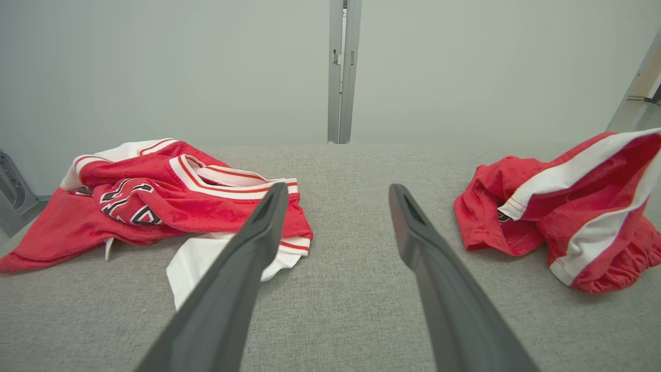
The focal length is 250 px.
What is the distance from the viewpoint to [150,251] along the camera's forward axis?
24.0cm

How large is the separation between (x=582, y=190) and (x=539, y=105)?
2.562ft

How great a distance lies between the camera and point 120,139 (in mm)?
734

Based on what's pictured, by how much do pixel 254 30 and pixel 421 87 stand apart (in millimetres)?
486

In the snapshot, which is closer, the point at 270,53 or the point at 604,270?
the point at 604,270

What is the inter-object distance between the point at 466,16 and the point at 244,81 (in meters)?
0.620

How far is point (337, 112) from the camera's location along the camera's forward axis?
2.493 ft

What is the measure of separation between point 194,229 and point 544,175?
0.321 metres

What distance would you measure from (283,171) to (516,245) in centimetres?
29.3

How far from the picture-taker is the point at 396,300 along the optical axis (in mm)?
208

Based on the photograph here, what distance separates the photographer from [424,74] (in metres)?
0.721

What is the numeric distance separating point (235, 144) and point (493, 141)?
2.824ft

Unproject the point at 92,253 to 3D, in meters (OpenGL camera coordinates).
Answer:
(-0.235, -0.075, -0.237)

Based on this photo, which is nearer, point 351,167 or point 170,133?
point 351,167

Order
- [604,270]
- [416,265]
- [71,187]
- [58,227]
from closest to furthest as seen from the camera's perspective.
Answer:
[416,265]
[604,270]
[58,227]
[71,187]

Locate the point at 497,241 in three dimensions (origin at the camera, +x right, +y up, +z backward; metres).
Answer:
(0.156, -0.059, -0.232)

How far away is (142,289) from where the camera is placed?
20.8 cm

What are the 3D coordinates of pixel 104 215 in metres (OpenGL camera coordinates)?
(-0.217, -0.036, -0.233)

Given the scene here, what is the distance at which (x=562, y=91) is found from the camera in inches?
31.05

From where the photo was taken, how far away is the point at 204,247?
213 millimetres

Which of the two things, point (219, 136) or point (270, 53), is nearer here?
point (270, 53)

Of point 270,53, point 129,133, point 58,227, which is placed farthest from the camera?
point 129,133

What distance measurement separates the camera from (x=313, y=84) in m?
0.709
